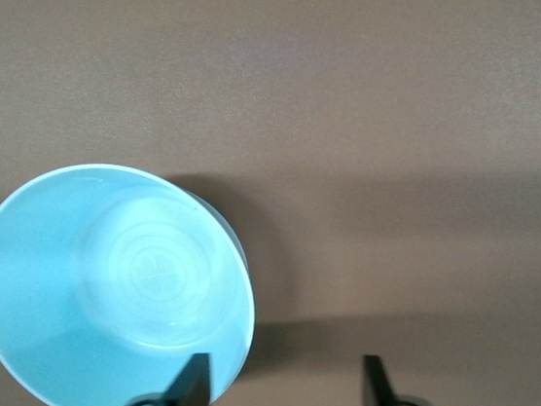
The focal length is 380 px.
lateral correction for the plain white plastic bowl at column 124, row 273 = left
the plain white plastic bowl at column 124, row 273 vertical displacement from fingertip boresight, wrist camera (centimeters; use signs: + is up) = 3.6
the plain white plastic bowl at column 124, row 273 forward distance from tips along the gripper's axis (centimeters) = 3.5
